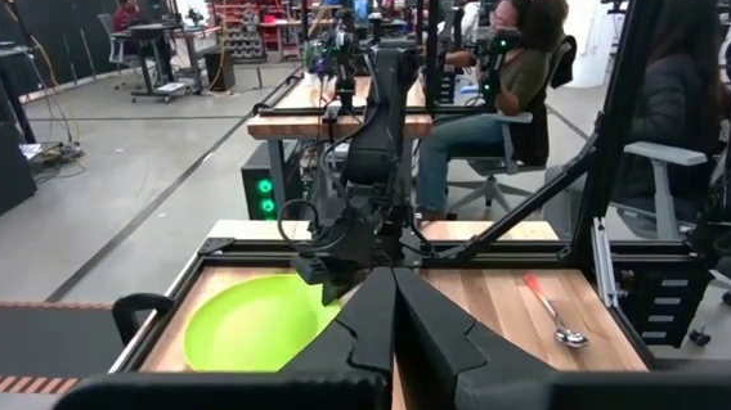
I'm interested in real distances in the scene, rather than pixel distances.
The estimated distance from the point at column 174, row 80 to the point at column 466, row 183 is 4.96 metres.
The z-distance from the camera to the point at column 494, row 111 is 2.03 metres.
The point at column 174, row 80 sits 6.02 metres from the camera.
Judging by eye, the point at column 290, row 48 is 6.16 metres from the camera.
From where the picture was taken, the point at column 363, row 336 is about 0.07 metres away.
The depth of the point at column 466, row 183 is 2.89 metres.
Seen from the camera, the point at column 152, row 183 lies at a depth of 3.50 metres.
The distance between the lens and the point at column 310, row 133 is 1.81 metres.
